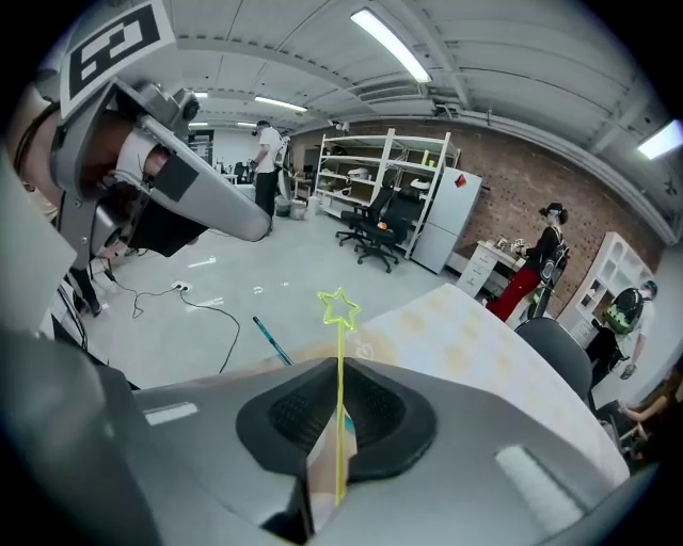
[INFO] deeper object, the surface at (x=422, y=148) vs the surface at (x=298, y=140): the surface at (x=298, y=140)
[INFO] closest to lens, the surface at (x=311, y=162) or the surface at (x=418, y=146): the surface at (x=418, y=146)
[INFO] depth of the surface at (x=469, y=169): 1.90 m
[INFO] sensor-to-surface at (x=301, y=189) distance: 5.20 m
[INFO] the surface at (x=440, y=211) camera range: 1.99 m
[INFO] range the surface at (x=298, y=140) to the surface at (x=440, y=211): 5.93 m
